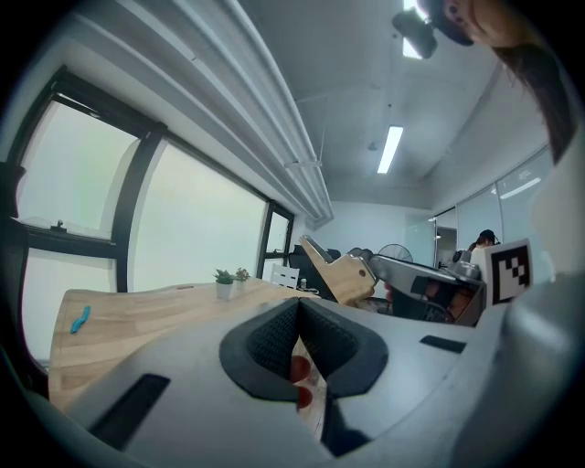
The image puts the pale wedge located at <340, 273> at a depth of 0.2 m.
Out of point <345, 208> and point <221, 192>, the one further from the camera is point <345, 208>.
A string stretched from the pale wedge located at <340, 273> to point <335, 240> would measure 3.4 m.
As the crow flies, point <221, 192> to point <421, 249> is 4.2 m.
The depth of point <335, 240> is 3.4 m.
Judging by eye, point <347, 244> is 3.3 m from the camera.
In the comparison between point <193, 172> and point <421, 249>, the closer to the camera is point <193, 172>.
